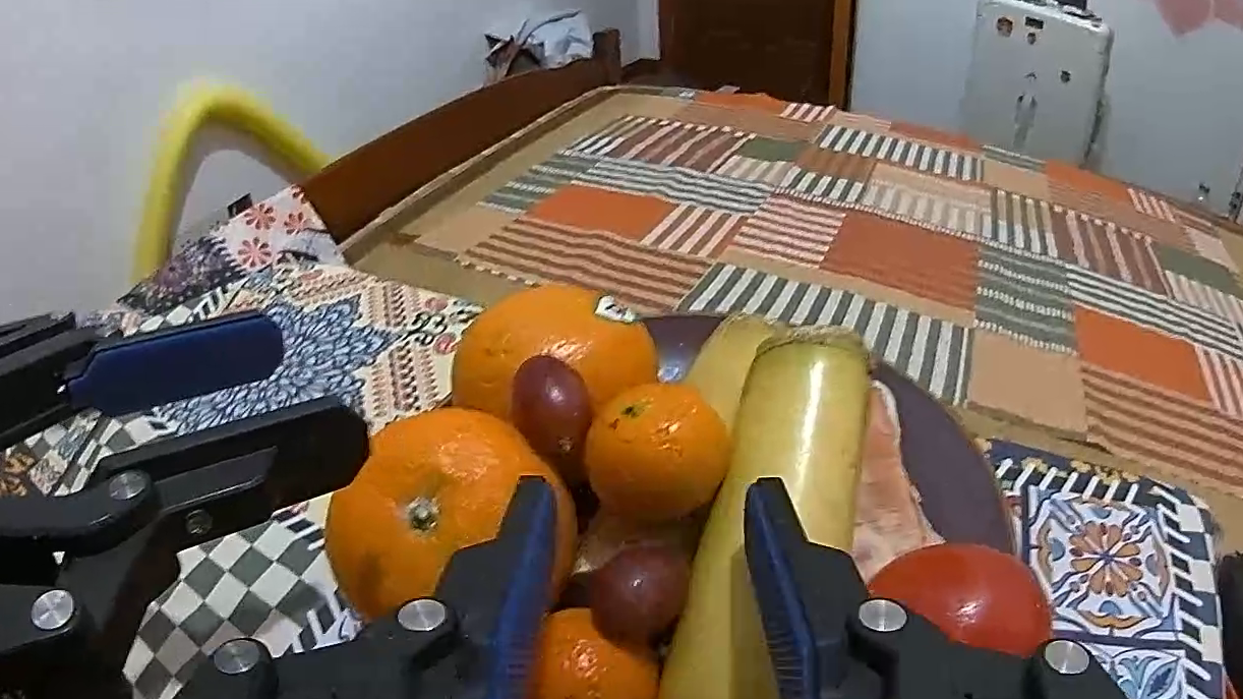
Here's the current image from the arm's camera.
Prompt: How far is the yellow tube at (178, 142) away from the red round fruit at (963, 597)?
Response: I get 1407 mm.

Prompt: For a two-finger grasp, how wide is the dark red fruit at (638, 586)?
Response: 22 mm or so.

Prompt: Give the 3D distance separating the tangerine at (583, 688) and the dark red fruit at (638, 586).
Response: Roughly 25 mm.

Prompt: From where this photo was taken, how far away is the tangerine?
Response: Close to 116 mm.

Prompt: I'd like to know which is nearer the camera: the red round fruit at (963, 597) or the dark red fruit at (638, 586).
Response: The red round fruit is nearer the lens.

